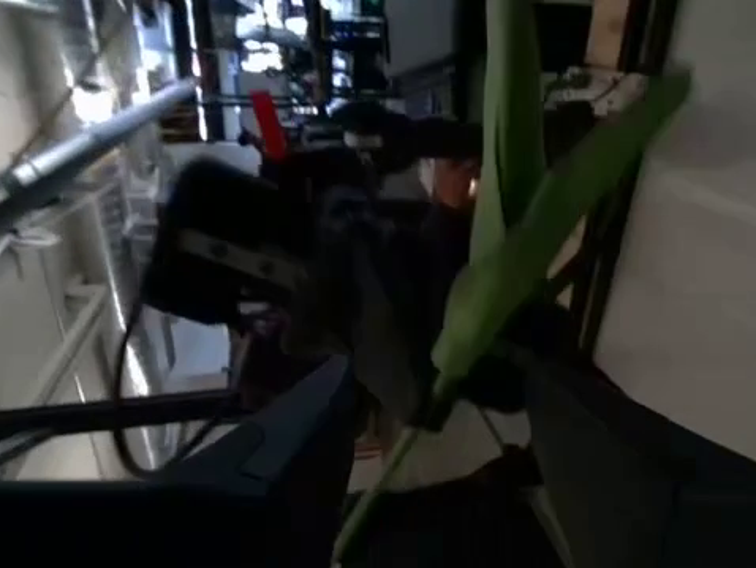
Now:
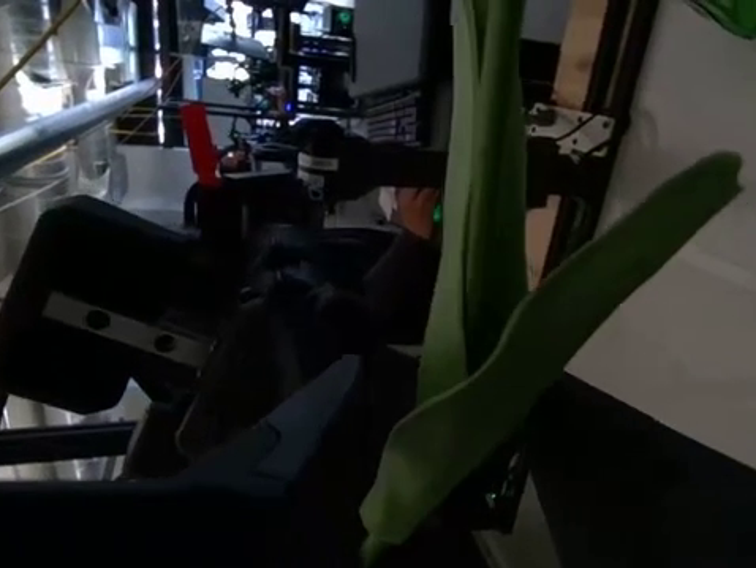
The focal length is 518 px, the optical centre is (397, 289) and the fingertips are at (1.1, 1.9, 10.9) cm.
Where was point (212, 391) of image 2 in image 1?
[307, 304]
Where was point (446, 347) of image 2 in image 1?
[491, 236]
